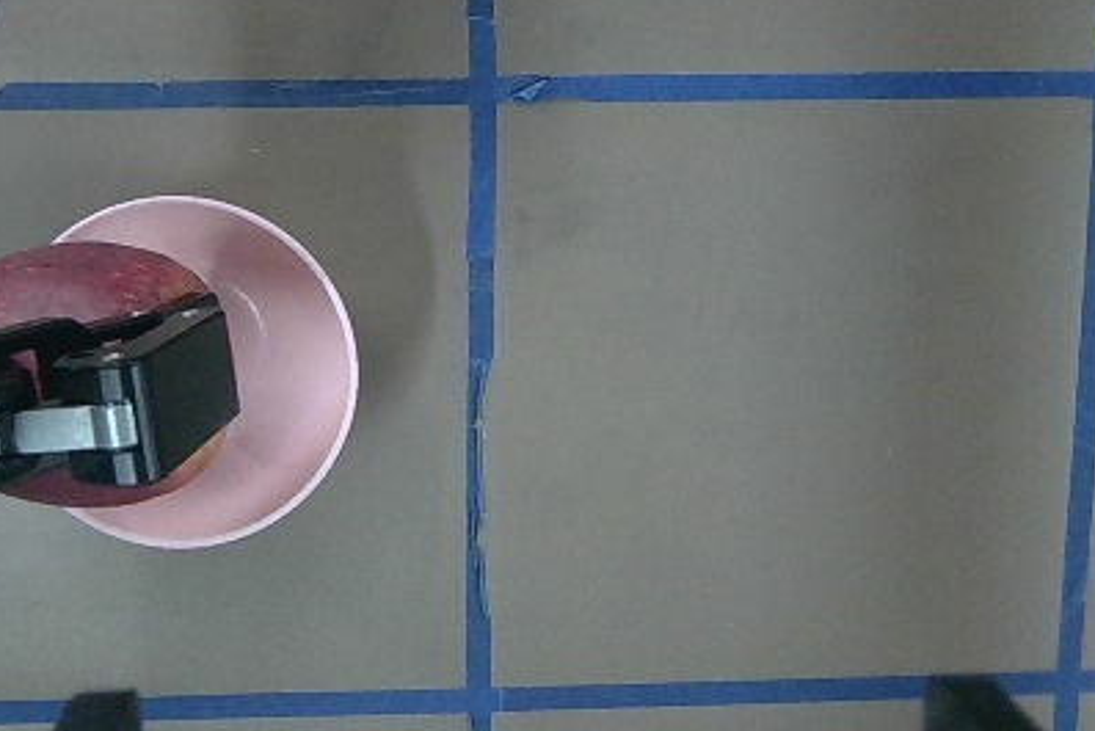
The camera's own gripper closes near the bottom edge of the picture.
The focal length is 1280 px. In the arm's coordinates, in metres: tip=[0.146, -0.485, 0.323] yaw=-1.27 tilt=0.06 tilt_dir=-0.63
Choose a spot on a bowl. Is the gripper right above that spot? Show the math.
Bowl: at (290, 387)
Going straight down, the gripper lands at: (429, 345)
Error right in the image ~ -0.052 m
Error up in the image ~ -0.013 m
Image right, in the arm's axes = (cos(yaw), sin(yaw)) = (cos(-1.27), sin(-1.27)) = (0.296, -0.955)
Image up, in the arm's axes = (-sin(yaw), cos(yaw)) = (0.955, 0.296)
Move = error right * image right + error up * image up = -0.052 * (0.296, -0.955) + (-0.013) * (0.955, 0.296) = (-0.028, 0.046) m
New position = tip + move = (0.146, -0.485) + (-0.028, 0.046) = (0.118, -0.439) m
Distance to move = sqrt((-0.028)**2 + 0.046**2) = 0.054 m
Lined up (within 0.02 m)? 0.054 >= 0.02, so no
